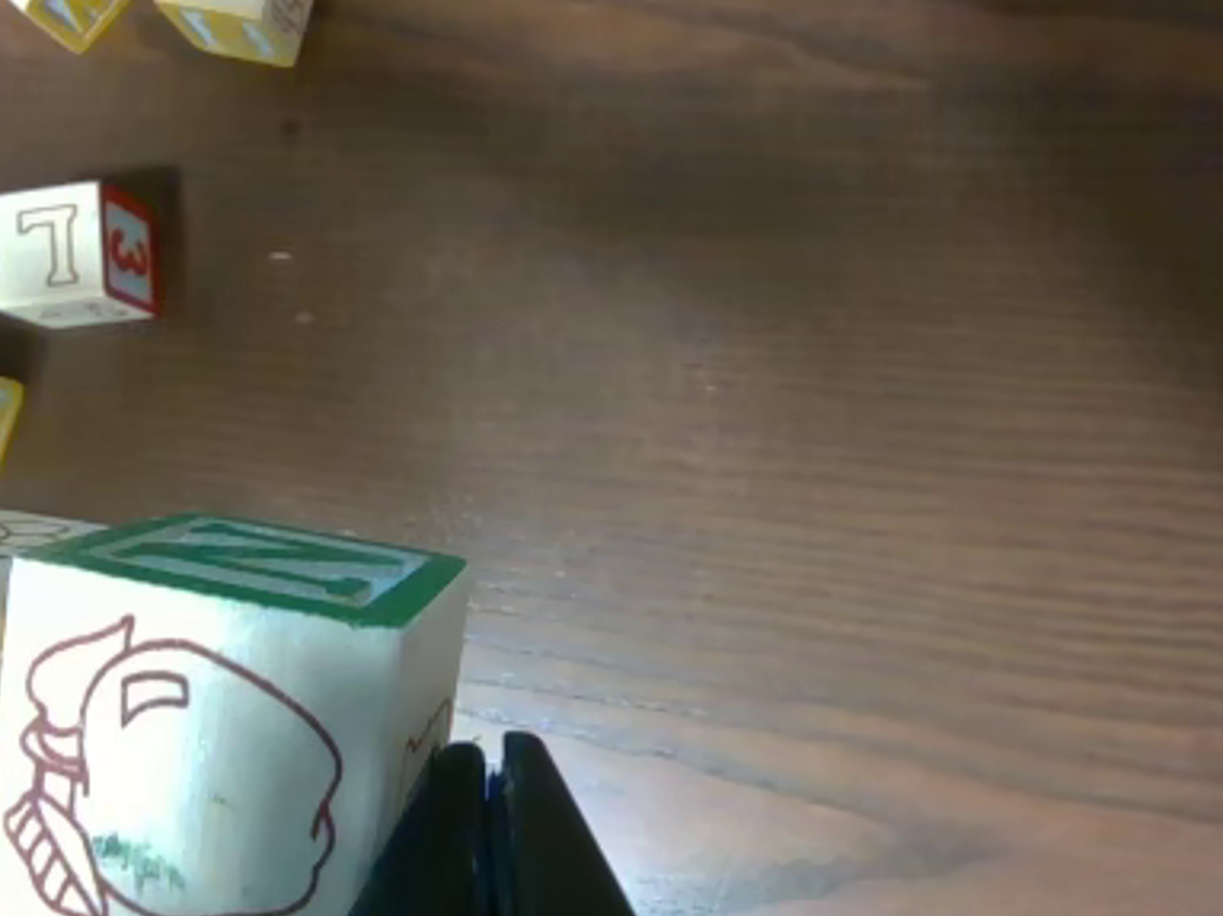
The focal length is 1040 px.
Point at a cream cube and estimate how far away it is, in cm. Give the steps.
Pixel: (71, 231)
Edge pixels: (66, 187), (77, 324)
Apparent span = √((77 - 66)² + (324 - 187)²) = 137 px
True span ≈ 3.4 cm
Depth = focal length × true span / apparent span = 1040 × 3.4 / 137 = 25.8 cm
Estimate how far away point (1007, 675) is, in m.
0.238
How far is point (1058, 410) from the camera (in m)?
0.239
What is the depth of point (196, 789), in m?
0.071
